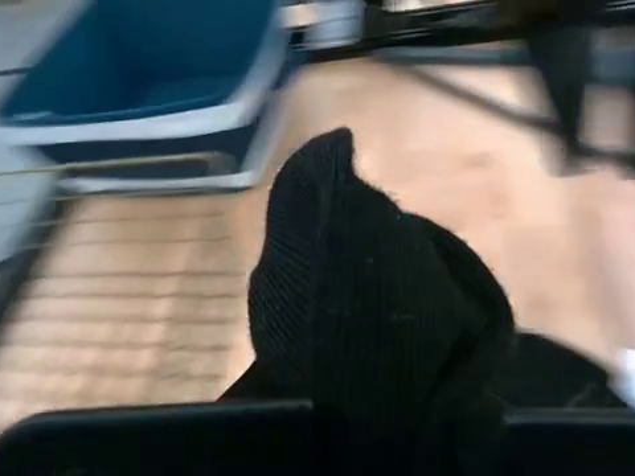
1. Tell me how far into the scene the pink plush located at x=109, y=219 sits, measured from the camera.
Can't see any pink plush.
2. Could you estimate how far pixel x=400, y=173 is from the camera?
44.8 centimetres.
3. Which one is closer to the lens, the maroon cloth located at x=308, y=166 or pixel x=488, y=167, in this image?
Not in frame.
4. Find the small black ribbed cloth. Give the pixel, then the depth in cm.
x=375, y=299, 7.4 centimetres
